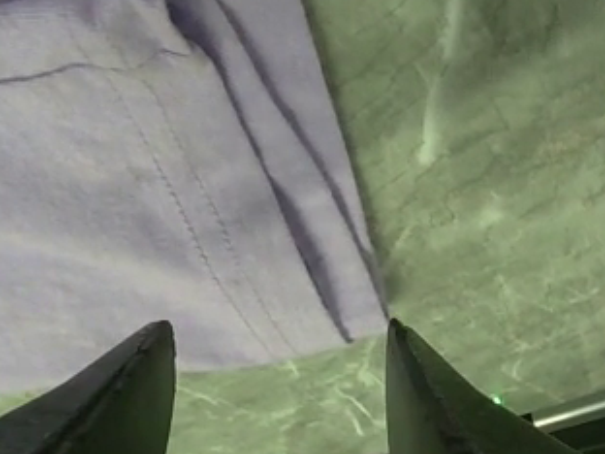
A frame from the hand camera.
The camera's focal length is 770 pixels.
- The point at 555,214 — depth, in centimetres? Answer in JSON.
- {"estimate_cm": 18.2}
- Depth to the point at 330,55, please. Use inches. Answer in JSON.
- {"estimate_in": 5.6}
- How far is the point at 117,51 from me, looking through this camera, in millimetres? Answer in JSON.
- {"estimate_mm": 139}
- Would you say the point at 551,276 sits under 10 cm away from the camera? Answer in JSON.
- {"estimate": false}
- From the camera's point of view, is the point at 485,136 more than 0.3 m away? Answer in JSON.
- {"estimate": false}
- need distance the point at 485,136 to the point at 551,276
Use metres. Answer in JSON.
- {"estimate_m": 0.060}
